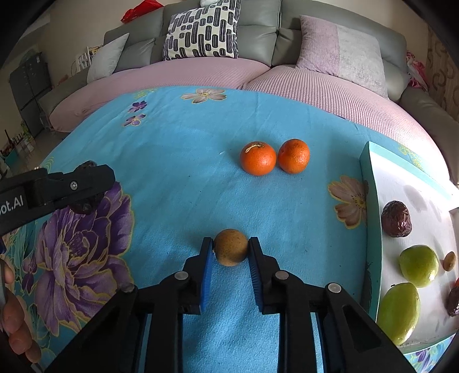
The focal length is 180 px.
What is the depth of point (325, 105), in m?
0.304
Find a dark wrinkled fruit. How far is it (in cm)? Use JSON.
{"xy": [86, 206], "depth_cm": 9.5}
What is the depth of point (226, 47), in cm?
56.2
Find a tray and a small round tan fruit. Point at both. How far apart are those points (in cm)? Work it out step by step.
Tray: at (376, 162), depth ≈ 17.3 cm
Small round tan fruit: at (230, 242), depth ≈ 10.8 cm
Offset across the image ≈ 21.5 cm
Depth offset = 17.3 − 10.8 = 6.5 cm
Total distance = √(offset across the image² + depth offset²) = √(21.5² + 6.5²) = 22.5 cm
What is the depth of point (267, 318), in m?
0.094
